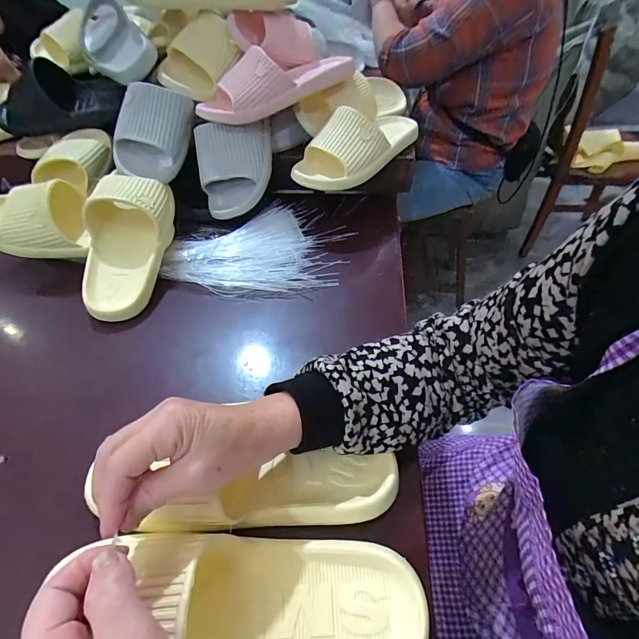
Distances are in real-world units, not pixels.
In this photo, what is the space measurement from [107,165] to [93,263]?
238mm

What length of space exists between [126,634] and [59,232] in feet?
1.670

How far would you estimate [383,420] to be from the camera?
310 mm

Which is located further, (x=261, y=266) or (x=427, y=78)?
(x=427, y=78)

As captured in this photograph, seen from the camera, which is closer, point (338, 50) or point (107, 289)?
point (107, 289)

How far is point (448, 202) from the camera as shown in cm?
115.4

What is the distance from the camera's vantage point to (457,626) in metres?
0.430

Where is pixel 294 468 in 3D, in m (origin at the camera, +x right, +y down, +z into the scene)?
(-0.022, 0.133, 0.329)

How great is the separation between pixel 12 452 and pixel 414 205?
1.078m

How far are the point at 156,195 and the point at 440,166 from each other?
0.836m

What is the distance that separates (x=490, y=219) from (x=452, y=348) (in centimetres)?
164.4

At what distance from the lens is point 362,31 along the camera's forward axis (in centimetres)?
103.1

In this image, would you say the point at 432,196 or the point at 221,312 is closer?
the point at 221,312

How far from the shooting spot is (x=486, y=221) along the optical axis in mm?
1738

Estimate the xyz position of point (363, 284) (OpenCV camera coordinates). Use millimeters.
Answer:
(63, -50, 525)

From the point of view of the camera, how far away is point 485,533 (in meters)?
0.420

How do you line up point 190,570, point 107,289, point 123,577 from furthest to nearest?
point 107,289 → point 190,570 → point 123,577

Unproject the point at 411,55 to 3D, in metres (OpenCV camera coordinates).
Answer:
(0.219, -0.628, 0.877)

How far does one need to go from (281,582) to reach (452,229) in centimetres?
159.9

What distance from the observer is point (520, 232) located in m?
1.887

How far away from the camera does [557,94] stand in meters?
1.222

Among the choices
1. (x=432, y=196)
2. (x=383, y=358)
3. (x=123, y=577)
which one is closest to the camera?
(x=123, y=577)

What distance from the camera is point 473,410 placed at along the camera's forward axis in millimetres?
374
